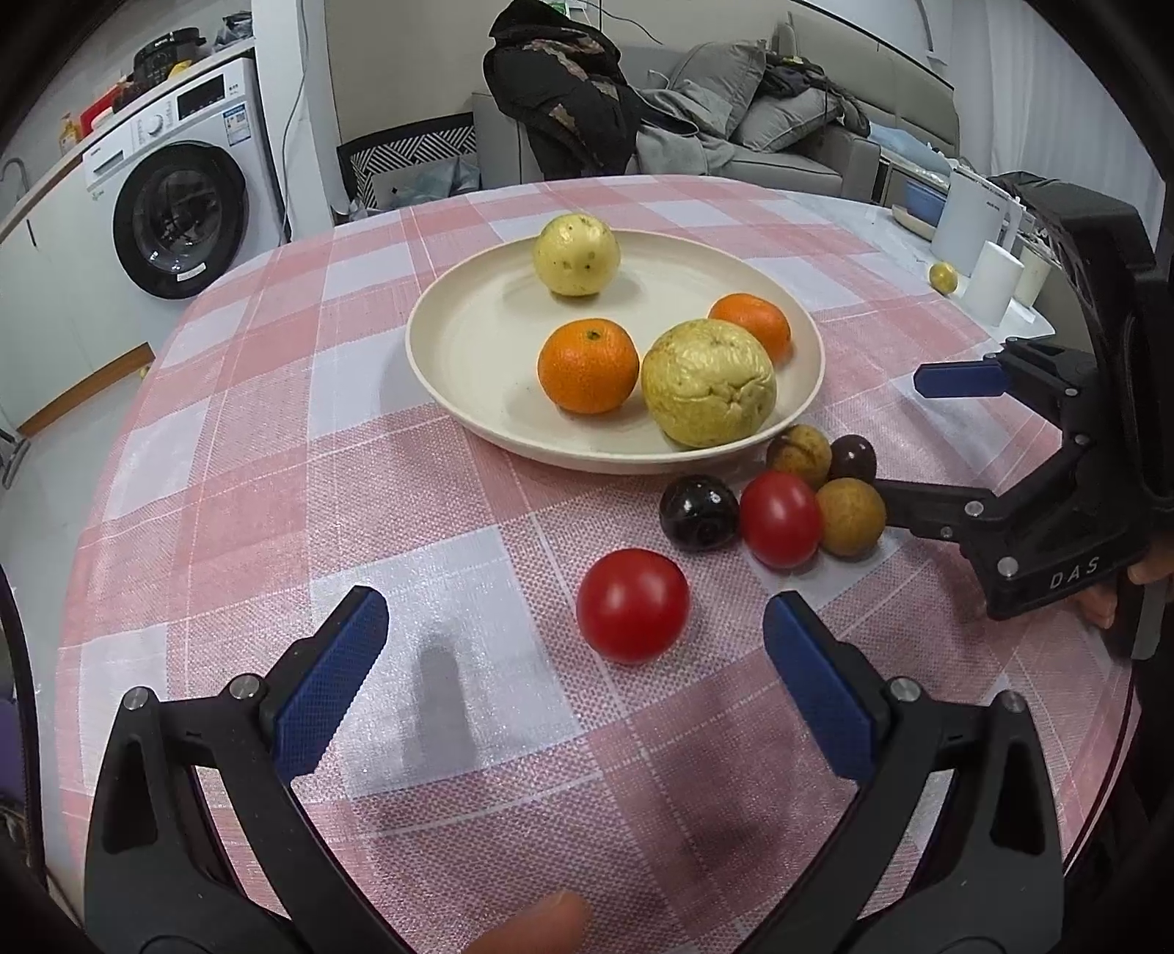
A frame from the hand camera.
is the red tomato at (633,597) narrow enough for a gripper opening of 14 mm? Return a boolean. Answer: False
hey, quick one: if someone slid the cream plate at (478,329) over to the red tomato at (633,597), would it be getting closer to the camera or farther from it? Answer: Closer
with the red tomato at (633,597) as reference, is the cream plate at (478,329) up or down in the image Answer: Up
